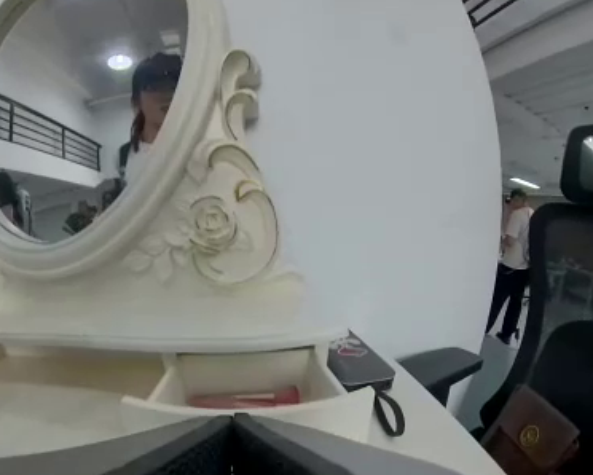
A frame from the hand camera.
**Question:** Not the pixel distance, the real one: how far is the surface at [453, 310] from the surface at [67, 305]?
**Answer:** 676 mm.

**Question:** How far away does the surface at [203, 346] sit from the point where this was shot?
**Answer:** 171 mm.

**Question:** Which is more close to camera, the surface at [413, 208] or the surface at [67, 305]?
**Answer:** The surface at [67, 305].

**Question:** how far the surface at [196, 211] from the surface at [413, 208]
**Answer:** 327 mm.

